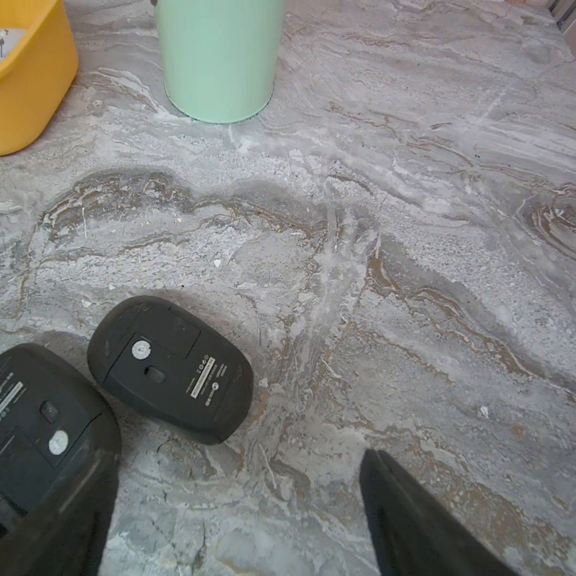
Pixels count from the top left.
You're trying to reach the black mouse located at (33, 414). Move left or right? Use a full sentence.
The black mouse located at (33, 414) is positioned to the gripper's left.

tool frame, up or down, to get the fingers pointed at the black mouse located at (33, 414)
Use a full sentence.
In the end effector's frame, the vertical direction toward the black mouse located at (33, 414) is down.

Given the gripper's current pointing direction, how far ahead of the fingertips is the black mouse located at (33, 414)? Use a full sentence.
For the fingertips to be even with the black mouse located at (33, 414), the arm must advance 5.9 cm.

